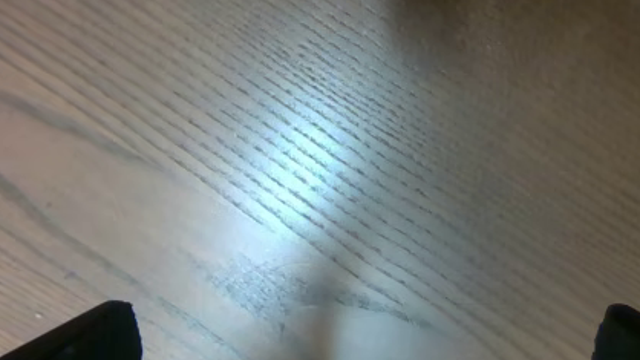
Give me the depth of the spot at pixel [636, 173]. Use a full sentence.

Looking through the camera, the spot at pixel [636, 173] is about 186 millimeters away.

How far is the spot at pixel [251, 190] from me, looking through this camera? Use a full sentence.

As far as I can tell, the spot at pixel [251, 190] is 225 millimeters from the camera.

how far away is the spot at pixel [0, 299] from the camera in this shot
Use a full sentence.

The z-distance from the camera to the spot at pixel [0, 299] is 284 millimeters.

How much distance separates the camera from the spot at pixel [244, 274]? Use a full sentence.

The range from the camera to the spot at pixel [244, 274] is 244 millimeters.

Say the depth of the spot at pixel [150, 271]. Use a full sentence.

The estimated depth of the spot at pixel [150, 271] from the camera is 255 millimeters.

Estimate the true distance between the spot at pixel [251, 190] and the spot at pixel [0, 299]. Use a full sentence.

The segment joining the spot at pixel [251, 190] and the spot at pixel [0, 299] has a length of 164 millimeters.

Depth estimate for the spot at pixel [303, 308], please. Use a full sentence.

The spot at pixel [303, 308] appears at a camera distance of 244 millimeters.

